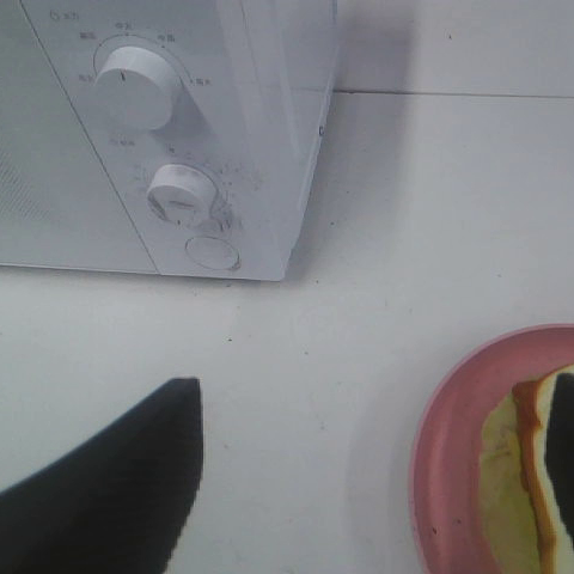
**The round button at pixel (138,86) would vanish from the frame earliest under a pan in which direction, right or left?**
right

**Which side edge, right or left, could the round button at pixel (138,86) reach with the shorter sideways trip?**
left

